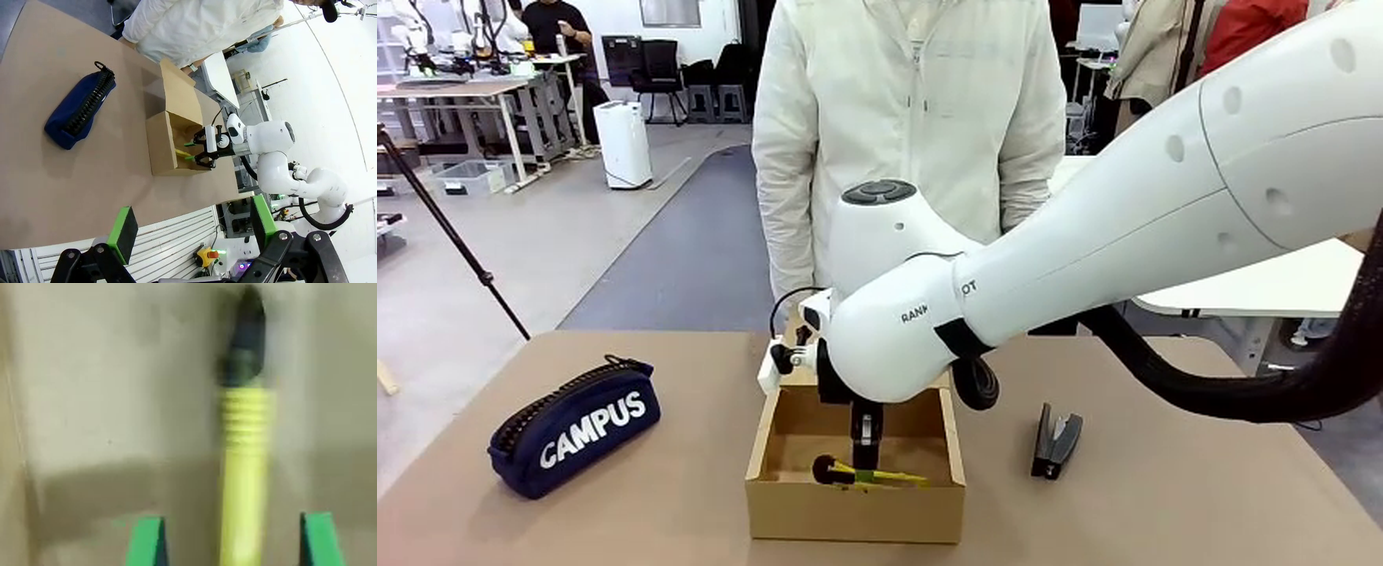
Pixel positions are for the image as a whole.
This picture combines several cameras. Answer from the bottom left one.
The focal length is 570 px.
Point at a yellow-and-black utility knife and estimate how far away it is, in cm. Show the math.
Position in the image: (242, 472)
Edges: (221, 474), (268, 475)
Apparent size = √((268 − 221)² + (475 − 474)²) = 47 px
Real size ≈ 1.6 cm
Distance = focal length × real size / apparent size = 570 × 1.6 / 47 = 19.4 cm
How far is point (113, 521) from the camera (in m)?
0.214
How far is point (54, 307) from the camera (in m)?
0.186
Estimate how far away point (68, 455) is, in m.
0.203
